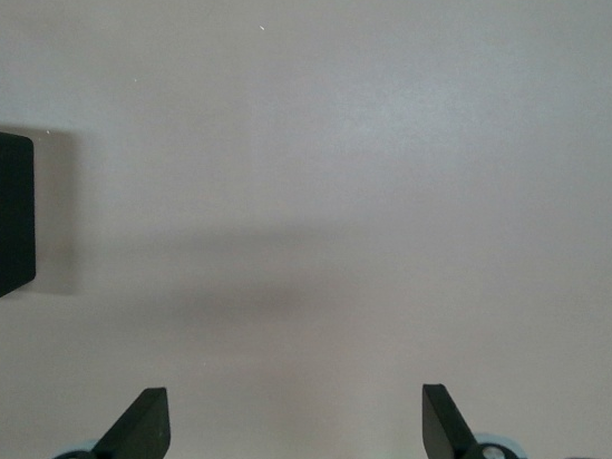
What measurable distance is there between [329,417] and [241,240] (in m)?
0.320

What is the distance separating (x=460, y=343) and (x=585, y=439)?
0.262 m

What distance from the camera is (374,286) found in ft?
2.133

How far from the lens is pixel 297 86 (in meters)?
0.614

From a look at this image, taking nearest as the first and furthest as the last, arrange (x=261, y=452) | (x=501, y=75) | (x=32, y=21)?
(x=501, y=75) < (x=32, y=21) < (x=261, y=452)

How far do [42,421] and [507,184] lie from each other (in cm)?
84.1

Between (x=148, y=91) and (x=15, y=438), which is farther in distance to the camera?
(x=15, y=438)

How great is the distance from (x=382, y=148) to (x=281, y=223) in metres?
0.184

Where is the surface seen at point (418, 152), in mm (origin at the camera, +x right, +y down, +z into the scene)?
(162, -111, 614)

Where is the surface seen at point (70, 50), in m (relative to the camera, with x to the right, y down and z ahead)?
(-0.337, -0.257, 0.634)

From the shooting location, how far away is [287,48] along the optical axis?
0.608 meters

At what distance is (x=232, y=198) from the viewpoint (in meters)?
0.648

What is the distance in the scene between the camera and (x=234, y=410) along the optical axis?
2.304 ft

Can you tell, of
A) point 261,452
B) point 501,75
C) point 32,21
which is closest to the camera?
point 501,75

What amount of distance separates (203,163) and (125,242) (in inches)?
6.90

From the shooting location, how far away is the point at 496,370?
2.144 ft

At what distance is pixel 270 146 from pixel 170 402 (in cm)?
44.6

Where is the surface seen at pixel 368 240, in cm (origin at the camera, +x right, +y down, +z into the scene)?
(9.3, 1.6, 64.0)

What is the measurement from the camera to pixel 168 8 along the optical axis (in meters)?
0.613

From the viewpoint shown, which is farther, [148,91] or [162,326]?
[162,326]

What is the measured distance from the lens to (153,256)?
673 millimetres

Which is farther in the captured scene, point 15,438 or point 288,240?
point 15,438

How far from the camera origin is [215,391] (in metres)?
0.700
